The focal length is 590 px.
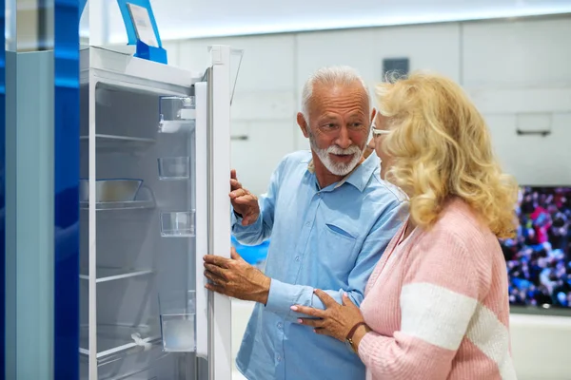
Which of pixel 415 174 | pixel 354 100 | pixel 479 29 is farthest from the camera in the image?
pixel 479 29

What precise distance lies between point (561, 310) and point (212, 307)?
301 centimetres

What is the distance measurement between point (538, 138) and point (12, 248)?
10.9 feet

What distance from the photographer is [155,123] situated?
1988 millimetres

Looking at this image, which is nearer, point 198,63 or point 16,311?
point 16,311

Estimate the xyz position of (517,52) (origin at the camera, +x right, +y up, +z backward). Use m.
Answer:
(1.50, 0.89, -3.83)

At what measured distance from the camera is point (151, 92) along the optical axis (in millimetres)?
1759

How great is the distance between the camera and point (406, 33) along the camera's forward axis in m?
3.92

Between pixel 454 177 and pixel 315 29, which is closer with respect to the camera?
pixel 454 177

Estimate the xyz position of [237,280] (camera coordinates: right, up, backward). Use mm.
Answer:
(-127, -240, -1564)

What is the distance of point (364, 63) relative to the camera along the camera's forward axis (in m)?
4.02

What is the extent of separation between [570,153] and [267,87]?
6.72 feet

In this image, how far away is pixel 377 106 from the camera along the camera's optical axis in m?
1.50

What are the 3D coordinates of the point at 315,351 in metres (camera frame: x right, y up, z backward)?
(0.09, -0.49, -1.80)

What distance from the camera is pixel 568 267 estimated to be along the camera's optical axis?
3828 mm

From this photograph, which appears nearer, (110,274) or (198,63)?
(110,274)

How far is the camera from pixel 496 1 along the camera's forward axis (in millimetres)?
3779

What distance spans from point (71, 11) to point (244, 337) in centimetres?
118

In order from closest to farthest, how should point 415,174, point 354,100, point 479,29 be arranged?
point 415,174
point 354,100
point 479,29

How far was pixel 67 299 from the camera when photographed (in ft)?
4.86

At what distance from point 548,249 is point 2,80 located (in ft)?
11.4

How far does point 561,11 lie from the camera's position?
3.75 metres

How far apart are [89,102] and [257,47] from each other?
280 cm
